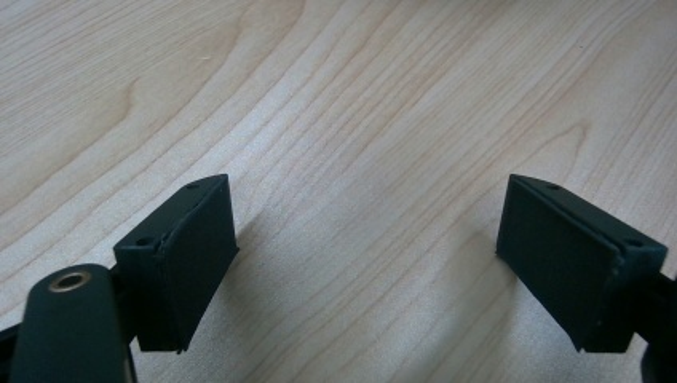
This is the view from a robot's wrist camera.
how far away is the spot at pixel [521, 142] from the camera in this shot
(1) 1282 millimetres (2) 585 millimetres (3) 267 millimetres (4) 122 millimetres
-> (4)
Find the distance between the spot at pixel [162, 339] and the spot at pixel [521, 142].
(1) 122 millimetres (2) 57 millimetres
-> (1)
I need the depth offset of the spot at pixel [229, 241] relative to the spot at pixel [162, 339], please.
(1) 29 millimetres (2) 16 millimetres (3) 9 millimetres
-> (1)
